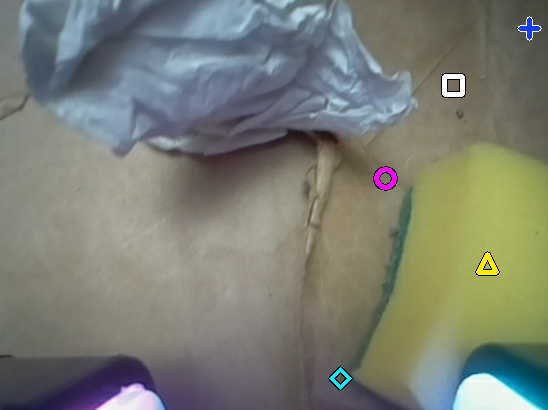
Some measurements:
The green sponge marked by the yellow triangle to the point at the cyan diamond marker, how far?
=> 0.040 m
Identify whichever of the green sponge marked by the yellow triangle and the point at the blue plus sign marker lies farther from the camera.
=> The point at the blue plus sign marker
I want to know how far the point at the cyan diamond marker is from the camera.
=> 0.085 m
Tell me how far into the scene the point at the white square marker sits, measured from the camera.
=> 0.102 m
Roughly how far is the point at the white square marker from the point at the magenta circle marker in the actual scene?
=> 0.032 m
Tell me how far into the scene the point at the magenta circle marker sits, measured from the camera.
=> 0.095 m
